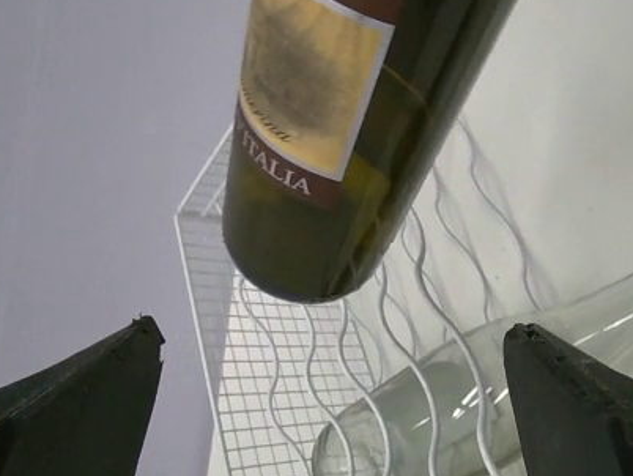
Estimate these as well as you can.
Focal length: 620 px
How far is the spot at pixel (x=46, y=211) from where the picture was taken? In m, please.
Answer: about 0.625 metres
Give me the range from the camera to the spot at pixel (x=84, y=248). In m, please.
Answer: about 0.649 metres
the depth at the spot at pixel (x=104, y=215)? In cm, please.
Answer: about 65.7 centimetres
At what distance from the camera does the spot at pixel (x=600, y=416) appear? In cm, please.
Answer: about 9.0 centimetres
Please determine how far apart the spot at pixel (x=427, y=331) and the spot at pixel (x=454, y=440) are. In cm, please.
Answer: about 13.3 centimetres
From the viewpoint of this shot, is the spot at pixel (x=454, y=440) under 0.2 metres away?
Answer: no
